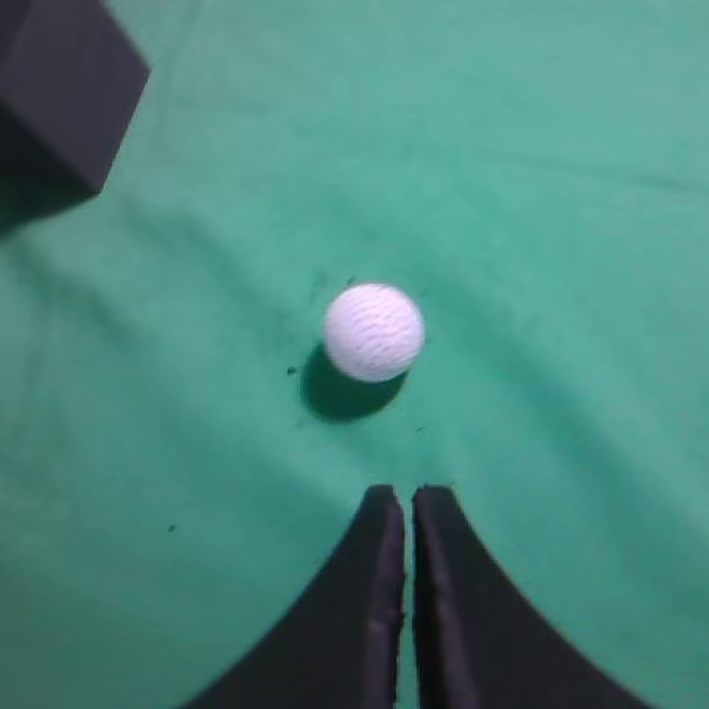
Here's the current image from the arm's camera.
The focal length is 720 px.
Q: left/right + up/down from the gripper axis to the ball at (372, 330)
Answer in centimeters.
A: Go 0.8 cm left and 4.2 cm down.
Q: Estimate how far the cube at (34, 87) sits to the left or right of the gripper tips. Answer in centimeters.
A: Should be 13.9 cm left.
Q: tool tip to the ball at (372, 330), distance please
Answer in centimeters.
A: 15.9 cm away.
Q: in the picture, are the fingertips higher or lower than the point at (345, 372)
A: The fingertips are lower in the picture.
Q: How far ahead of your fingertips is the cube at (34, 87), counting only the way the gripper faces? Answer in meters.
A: 0.202 m in the pointing direction.
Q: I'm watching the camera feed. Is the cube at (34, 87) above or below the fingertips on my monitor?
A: In the photo, the cube at (34, 87) is above the fingertips.
